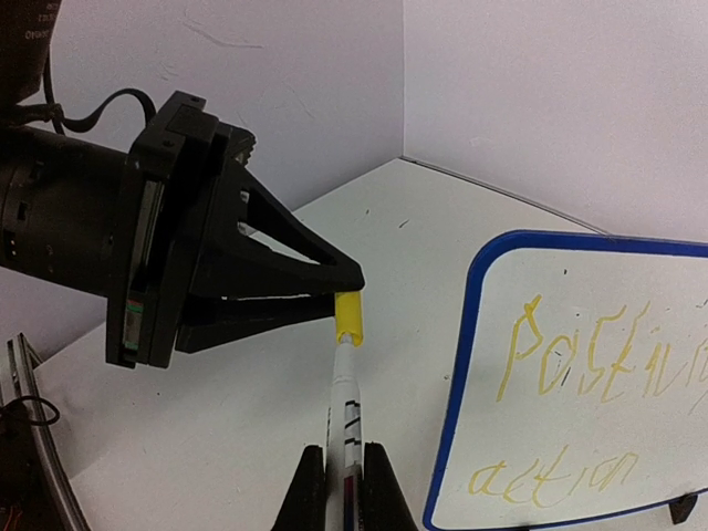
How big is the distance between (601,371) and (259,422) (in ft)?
0.879

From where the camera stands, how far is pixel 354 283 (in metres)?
0.163

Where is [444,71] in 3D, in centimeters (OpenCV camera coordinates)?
(17.8, -35.3, 61.3)

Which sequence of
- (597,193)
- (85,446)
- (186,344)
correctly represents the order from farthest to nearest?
(597,193)
(85,446)
(186,344)

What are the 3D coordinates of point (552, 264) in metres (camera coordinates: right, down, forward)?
(0.079, -0.001, 0.131)

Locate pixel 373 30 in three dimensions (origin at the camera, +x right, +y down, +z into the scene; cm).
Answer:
(4.8, -40.6, 57.0)

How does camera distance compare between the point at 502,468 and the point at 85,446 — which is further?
the point at 85,446

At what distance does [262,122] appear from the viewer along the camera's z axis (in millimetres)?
501

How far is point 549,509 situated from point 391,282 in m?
0.301

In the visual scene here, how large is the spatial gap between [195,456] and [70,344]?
24.2cm

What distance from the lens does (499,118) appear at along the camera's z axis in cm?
59.1

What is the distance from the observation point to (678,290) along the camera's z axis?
127mm

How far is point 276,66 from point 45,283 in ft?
1.351

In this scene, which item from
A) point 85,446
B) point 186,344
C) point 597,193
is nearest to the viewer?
point 186,344

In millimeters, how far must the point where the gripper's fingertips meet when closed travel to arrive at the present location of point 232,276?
69

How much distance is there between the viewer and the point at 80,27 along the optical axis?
0.894 feet

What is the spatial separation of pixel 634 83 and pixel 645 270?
477 millimetres

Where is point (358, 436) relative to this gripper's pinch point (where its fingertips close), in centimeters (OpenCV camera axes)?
(0.1, -0.3, 0.7)

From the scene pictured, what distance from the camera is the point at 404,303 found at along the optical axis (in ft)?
1.365

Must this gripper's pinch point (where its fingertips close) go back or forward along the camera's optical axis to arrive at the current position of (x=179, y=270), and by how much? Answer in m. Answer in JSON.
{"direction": "forward", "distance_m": 0.021}

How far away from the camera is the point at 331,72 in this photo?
0.549 metres

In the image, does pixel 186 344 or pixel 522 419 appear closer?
pixel 186 344

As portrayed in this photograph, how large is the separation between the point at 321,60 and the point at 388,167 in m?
0.246

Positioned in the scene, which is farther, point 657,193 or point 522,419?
point 657,193

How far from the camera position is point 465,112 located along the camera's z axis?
2.067 feet

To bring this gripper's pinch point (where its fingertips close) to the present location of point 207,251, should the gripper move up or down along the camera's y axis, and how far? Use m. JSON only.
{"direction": "up", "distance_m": 0.056}

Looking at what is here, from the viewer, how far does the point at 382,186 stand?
2.098ft
